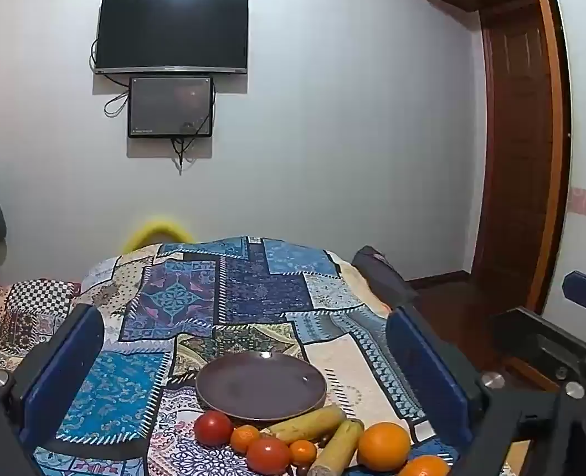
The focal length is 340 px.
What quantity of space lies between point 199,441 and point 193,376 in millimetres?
153

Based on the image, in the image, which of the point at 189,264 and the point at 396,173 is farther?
the point at 396,173

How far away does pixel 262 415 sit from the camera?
0.405m

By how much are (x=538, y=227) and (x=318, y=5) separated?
1.854 meters

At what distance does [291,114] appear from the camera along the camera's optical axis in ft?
5.441

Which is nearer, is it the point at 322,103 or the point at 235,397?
the point at 235,397

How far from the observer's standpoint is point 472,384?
0.256 ft

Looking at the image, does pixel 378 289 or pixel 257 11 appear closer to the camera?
pixel 257 11

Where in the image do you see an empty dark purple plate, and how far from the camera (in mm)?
[262,385], 501 mm

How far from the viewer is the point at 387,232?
2065 mm

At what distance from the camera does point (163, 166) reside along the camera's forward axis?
4.966 ft

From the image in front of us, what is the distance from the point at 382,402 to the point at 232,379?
0.233 metres

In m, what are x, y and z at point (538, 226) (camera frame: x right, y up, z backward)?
(1.556, 0.031, -1.733)

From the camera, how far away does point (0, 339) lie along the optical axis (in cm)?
64.9

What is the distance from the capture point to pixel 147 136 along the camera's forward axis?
4.567 ft

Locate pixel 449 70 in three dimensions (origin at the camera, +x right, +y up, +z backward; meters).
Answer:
(1.098, 1.089, -1.927)

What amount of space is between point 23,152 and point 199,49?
3.319ft

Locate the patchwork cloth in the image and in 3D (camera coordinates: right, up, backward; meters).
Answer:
[190,295], at (-0.232, -0.135, -0.749)

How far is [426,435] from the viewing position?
1.228 ft
